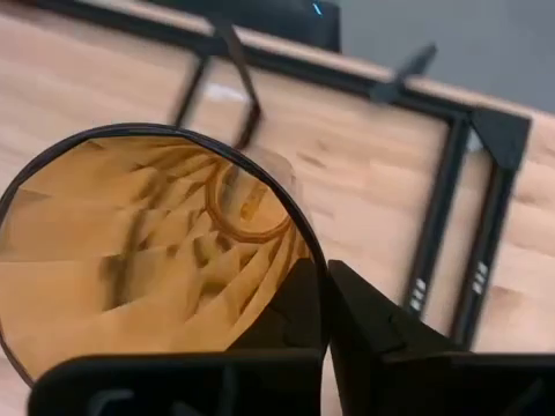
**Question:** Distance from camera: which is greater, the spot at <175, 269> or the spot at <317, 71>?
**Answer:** Seen from the camera, of the spot at <175, 269> and the spot at <317, 71> the further one is the spot at <317, 71>.

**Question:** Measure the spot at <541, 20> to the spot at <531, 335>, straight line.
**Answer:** The distance separating the spot at <541, 20> and the spot at <531, 335> is roughly 131.0 centimetres.

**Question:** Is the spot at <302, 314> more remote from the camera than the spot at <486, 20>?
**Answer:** no

